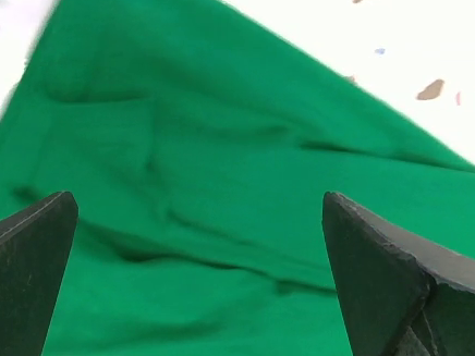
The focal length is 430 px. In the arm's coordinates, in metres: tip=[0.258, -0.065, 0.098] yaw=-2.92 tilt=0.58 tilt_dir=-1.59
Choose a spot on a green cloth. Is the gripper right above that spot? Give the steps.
Green cloth: at (197, 137)
Where the gripper would land: (178, 132)
Offset right in the image ≈ 0.011 m
Offset up in the image ≈ -0.003 m
Image right, in the arm's axes = (cos(yaw), sin(yaw)) = (cos(-2.92), sin(-2.92)) = (-0.976, -0.220)
Image up, in the arm's axes = (-sin(yaw), cos(yaw)) = (0.220, -0.976)
Move = offset right * image right + offset up * image up = 0.011 * (-0.976, -0.220) + (-0.003) * (0.220, -0.976) = (-0.011, 0.001) m
New position = tip + move = (0.258, -0.065) + (-0.011, 0.001) = (0.247, -0.064) m
Distance to move = sqrt((-0.011)^2 + 0.001^2) = 0.011 m
Lined up (within 0.02 m)? 0.011 < 0.02, so yes
